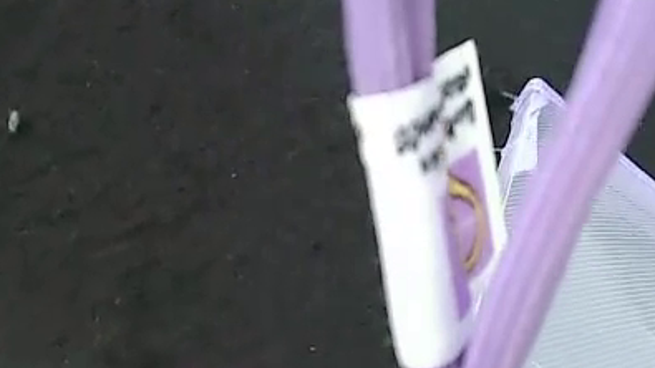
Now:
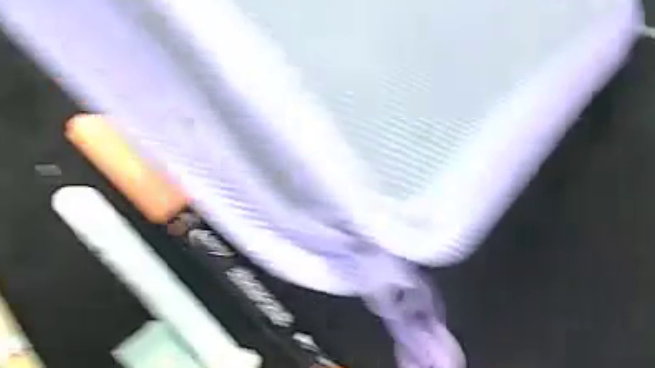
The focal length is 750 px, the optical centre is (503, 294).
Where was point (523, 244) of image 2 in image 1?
out of view
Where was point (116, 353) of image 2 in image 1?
out of view
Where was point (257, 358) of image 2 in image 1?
out of view
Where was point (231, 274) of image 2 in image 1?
out of view
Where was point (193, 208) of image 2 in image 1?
out of view
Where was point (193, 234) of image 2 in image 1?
out of view
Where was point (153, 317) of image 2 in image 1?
out of view
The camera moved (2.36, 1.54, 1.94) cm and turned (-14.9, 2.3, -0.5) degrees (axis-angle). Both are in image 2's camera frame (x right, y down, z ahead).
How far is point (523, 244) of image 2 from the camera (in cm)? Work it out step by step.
In image 1: out of view, so can't triangulate
Depth ~ 28.7 cm
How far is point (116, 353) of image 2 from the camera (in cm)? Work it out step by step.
In image 1: out of view, so can't triangulate
Depth ~ 25.4 cm
